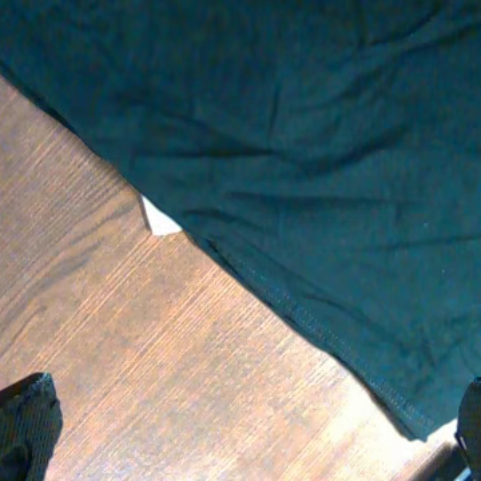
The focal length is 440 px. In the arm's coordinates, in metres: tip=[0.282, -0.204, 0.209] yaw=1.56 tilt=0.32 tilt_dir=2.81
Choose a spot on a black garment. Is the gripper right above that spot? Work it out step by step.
Black garment: at (413, 155)
Where the gripper would land: (230, 251)
Offset right in the picture ≈ 0.129 m
Offset up in the picture ≈ 0.067 m
Picture right, in the arm's axes = (cos(yaw), sin(yaw)) = (cos(1.56), sin(1.56)) = (0.011, 1.000)
Picture up, in the arm's axes = (-sin(yaw), cos(yaw)) = (-1.000, 0.011)
Move = offset right · picture right + offset up · picture up = 0.129 · (0.011, 1.000) + 0.067 · (-1.000, 0.011) = (-0.066, 0.130) m
Target = tip + move = (0.282, -0.204) + (-0.066, 0.130) = (0.216, -0.074) m
Length of the move = √((-0.066)² + 0.130²) = 0.146 m
Lined up (within 0.02 m)? 0.146 ≥ 0.02, so no
